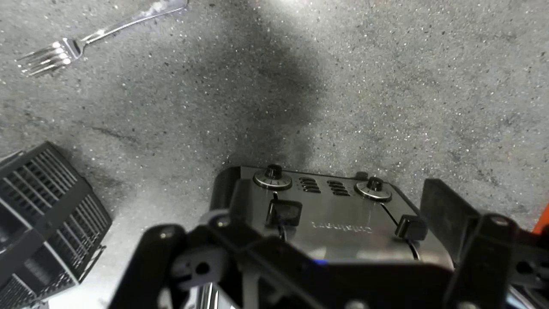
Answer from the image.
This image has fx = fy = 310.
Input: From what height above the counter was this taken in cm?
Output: The lens's height over the counter is 39.6 cm.
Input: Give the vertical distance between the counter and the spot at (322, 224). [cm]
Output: Relative to the counter, the height of the spot at (322, 224) is 12.2 cm.
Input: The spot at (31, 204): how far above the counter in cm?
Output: Measured up from the counter, the spot at (31, 204) is at 9.2 cm.
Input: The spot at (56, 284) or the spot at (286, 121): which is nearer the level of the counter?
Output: The one that's lower is the spot at (286, 121).
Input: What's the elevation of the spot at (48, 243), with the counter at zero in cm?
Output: Measured up from the counter, the spot at (48, 243) is at 11.5 cm.
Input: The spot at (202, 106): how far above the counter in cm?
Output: Measured up from the counter, the spot at (202, 106) is at 0.0 cm.
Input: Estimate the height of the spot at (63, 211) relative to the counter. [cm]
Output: The spot at (63, 211) is 7.0 cm above the counter.
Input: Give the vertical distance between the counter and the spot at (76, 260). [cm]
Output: Relative to the counter, the height of the spot at (76, 260) is 9.8 cm.
